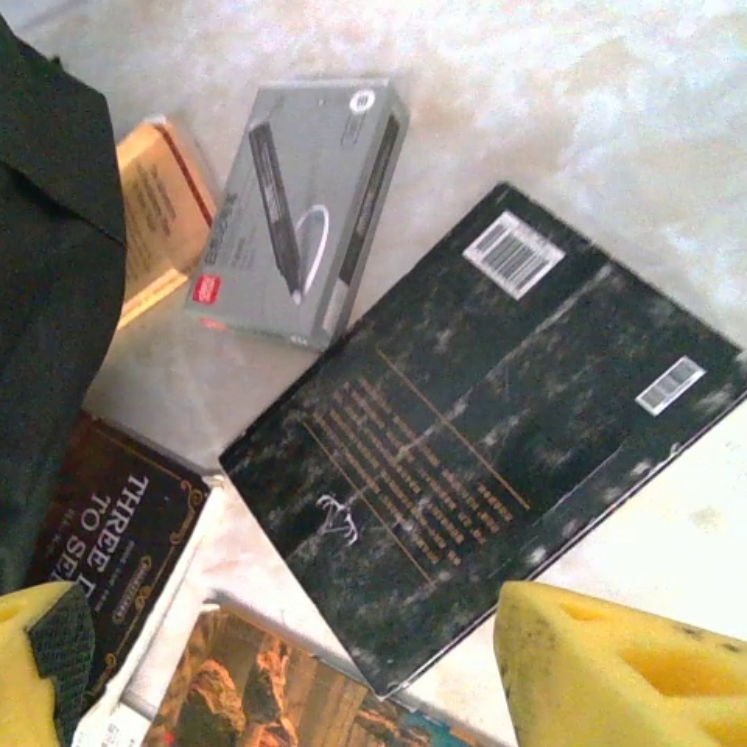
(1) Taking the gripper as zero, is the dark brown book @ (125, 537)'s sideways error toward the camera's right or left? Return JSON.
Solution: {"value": "left"}
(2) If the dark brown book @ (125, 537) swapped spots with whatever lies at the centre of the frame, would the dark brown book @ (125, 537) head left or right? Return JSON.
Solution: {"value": "right"}
